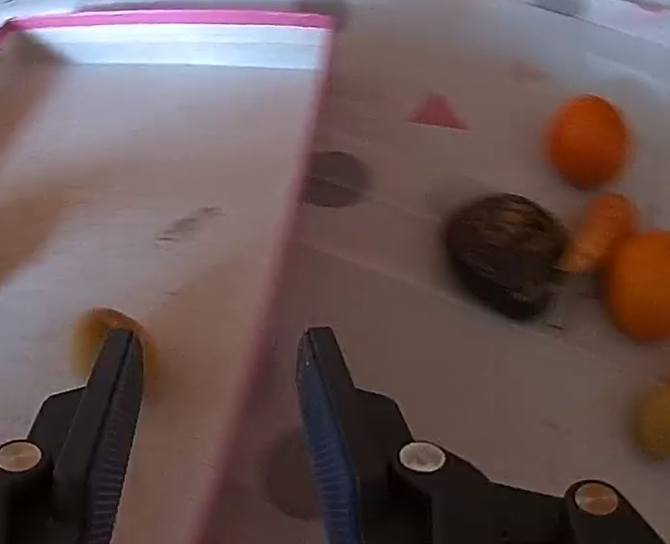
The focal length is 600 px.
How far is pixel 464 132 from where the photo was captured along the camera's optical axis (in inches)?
10.32

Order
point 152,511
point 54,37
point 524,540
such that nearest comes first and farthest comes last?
point 524,540 → point 152,511 → point 54,37

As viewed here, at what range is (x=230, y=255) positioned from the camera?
215 mm

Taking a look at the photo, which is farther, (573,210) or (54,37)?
(54,37)

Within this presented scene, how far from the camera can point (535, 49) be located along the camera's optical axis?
29.2 cm

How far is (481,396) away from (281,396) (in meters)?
0.07

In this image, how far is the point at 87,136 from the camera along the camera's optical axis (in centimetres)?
25.3

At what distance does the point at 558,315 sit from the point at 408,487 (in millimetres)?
151

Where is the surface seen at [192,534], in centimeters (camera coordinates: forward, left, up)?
(13.1, 3.1, -6.4)

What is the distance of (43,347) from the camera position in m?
0.19

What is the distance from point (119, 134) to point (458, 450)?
0.645ft

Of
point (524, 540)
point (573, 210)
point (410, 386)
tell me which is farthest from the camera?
point (573, 210)

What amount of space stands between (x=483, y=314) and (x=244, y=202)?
101 millimetres

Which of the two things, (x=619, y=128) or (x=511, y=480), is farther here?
(x=619, y=128)

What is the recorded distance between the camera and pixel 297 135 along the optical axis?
25.2 cm

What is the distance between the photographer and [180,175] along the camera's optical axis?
9.40 inches

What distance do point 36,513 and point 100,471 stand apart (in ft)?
0.04

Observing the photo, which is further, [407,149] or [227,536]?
[407,149]

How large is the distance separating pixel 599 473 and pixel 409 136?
161 mm

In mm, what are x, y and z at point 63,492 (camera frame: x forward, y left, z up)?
(68, 34, -30)

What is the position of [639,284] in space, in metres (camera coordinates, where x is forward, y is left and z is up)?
(0.192, -0.109, -0.008)

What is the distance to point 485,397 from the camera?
19.1 centimetres

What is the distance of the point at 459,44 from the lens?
29.4cm
